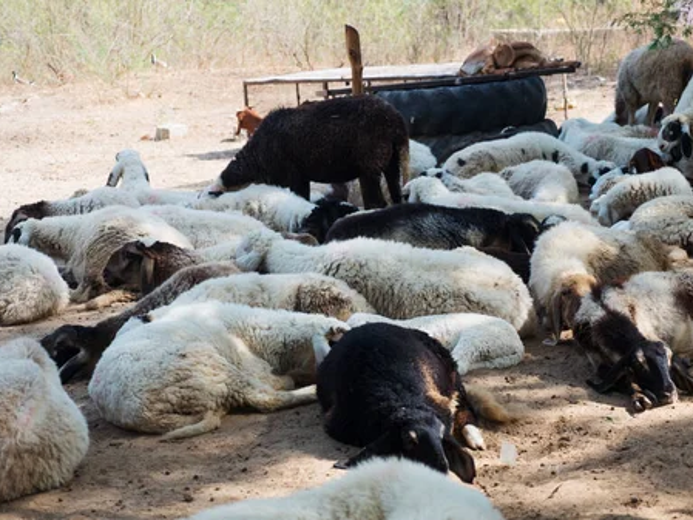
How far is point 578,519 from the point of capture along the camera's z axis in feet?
13.5

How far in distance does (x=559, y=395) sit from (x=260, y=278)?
1.99m

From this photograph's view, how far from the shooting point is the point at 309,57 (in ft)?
86.6

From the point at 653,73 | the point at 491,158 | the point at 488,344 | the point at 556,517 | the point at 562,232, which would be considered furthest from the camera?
the point at 653,73

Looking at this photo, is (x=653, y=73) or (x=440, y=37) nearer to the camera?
(x=653, y=73)

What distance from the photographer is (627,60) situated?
15.9 metres

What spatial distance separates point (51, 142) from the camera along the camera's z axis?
1907 cm

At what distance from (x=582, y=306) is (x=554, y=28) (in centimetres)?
2270

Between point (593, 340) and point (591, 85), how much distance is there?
56.3ft

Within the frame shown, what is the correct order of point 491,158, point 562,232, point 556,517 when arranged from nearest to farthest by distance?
point 556,517, point 562,232, point 491,158

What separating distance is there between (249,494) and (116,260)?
13.8 ft

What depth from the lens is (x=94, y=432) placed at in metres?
5.50

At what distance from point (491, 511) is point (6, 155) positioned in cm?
1659

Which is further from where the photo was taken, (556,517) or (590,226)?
(590,226)

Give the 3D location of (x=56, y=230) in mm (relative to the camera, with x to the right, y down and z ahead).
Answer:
(-2497, -253, 9468)

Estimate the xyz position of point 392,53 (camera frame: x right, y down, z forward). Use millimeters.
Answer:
(1132, -5056, 26538)

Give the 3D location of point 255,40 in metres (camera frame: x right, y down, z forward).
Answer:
(-2.28, -5.50, 27.40)

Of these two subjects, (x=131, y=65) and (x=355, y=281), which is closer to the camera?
(x=355, y=281)

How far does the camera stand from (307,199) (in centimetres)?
1068

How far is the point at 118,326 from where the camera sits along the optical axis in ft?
21.5

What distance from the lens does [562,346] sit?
21.2 ft

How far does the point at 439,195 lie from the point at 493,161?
7.96 feet

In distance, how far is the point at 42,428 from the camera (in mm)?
4685
